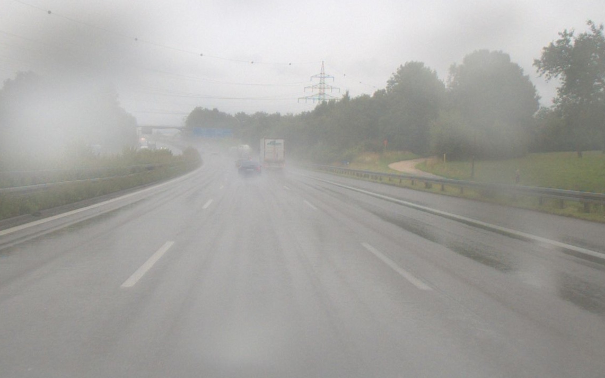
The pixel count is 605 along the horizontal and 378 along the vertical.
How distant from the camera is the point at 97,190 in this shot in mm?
33423

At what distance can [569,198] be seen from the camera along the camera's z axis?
2776cm

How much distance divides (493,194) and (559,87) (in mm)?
27484

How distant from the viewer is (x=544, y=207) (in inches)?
1139

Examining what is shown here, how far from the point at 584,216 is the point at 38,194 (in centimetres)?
1577

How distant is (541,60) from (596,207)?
122 feet

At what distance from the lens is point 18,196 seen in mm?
22387

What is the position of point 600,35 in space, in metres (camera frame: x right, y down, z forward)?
(22.44, -11.04, 64.75)

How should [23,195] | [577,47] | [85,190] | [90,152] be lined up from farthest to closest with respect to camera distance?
[577,47], [90,152], [85,190], [23,195]

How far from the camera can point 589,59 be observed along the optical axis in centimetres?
6048

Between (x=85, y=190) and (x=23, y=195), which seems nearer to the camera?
(x=23, y=195)

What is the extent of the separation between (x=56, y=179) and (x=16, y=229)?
10.2 metres

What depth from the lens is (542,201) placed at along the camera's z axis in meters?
30.5

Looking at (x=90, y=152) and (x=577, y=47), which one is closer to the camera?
(x=90, y=152)

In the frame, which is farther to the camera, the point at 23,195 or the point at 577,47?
the point at 577,47

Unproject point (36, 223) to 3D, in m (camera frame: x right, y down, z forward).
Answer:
(-6.39, 0.80, 20.45)

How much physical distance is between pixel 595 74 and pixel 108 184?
39485 mm

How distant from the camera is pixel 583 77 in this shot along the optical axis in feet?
199

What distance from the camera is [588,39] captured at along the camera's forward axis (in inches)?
2551

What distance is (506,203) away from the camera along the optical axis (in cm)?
3254

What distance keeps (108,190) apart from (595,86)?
38447mm

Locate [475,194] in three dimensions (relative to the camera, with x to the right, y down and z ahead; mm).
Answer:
(7736, 230, 38501)

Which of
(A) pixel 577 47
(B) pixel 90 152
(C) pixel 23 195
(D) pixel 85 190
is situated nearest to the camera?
(C) pixel 23 195
